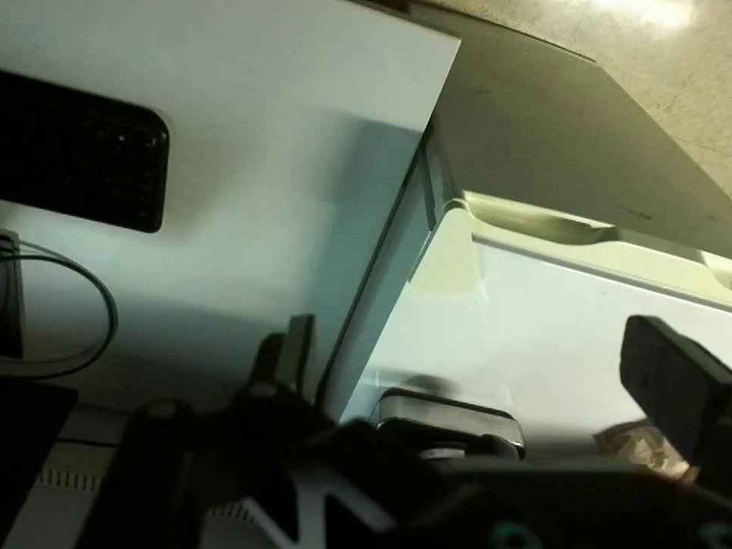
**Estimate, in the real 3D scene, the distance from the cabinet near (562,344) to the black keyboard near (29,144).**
706 mm

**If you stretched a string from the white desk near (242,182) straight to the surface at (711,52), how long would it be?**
1215 mm

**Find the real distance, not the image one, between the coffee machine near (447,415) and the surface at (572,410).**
177 mm

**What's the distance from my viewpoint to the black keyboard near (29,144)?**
694 mm

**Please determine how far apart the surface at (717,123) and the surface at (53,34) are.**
1488 mm

